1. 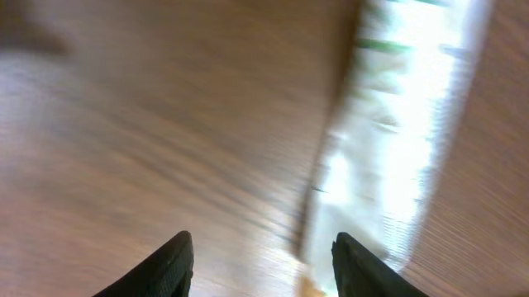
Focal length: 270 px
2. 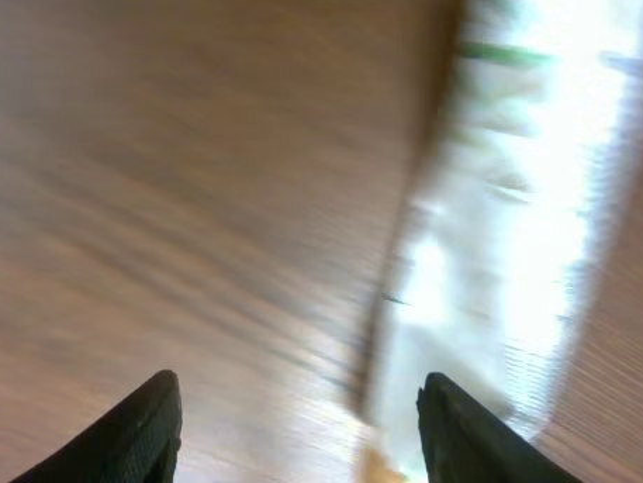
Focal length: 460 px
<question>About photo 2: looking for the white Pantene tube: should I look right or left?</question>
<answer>right</answer>
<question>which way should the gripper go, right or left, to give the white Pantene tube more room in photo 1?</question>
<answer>left</answer>
